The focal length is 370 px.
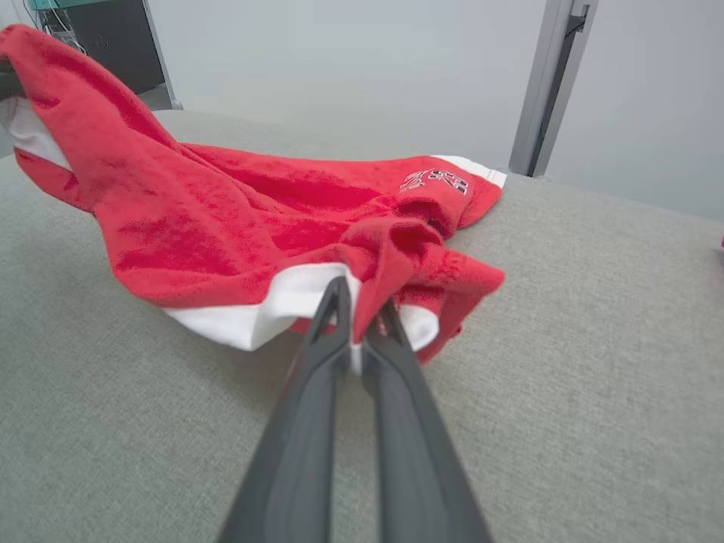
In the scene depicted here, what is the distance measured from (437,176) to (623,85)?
0.45m

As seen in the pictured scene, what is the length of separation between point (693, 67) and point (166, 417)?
705mm

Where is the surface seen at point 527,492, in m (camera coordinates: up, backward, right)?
(-0.092, -0.153, 0.069)

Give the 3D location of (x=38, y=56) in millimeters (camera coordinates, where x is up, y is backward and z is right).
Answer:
(90, -147, -136)

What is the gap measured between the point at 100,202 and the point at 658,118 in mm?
686

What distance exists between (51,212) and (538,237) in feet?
1.40

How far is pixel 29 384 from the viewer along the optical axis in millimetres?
201

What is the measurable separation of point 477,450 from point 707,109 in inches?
24.17

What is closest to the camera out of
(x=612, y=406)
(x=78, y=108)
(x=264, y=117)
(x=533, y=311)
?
(x=78, y=108)

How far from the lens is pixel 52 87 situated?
0.478 ft

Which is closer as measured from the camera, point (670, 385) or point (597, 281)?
point (670, 385)

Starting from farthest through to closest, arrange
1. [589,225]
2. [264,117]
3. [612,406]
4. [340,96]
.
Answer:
1. [264,117]
2. [340,96]
3. [589,225]
4. [612,406]

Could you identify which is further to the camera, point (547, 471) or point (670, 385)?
point (670, 385)

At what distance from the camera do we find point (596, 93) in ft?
1.80

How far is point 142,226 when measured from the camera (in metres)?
0.14

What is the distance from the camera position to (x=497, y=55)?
592mm

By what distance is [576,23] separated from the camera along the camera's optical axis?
52.1 cm

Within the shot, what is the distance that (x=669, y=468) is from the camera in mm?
157

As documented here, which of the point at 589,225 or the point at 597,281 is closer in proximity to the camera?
the point at 597,281

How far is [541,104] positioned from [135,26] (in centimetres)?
227.9

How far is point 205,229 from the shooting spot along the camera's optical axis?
0.486 ft

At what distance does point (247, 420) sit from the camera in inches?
7.06

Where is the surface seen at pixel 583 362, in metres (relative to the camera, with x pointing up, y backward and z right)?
(-0.049, -0.198, 0.119)
